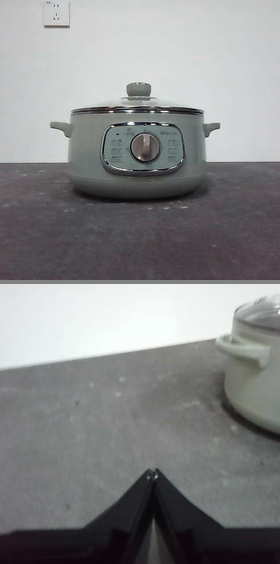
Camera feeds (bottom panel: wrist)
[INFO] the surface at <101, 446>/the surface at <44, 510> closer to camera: surface at <44, 510>
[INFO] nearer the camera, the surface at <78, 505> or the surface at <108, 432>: surface at <78, 505>
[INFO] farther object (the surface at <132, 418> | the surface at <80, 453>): surface at <132, 418>
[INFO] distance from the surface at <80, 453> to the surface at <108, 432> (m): 0.055
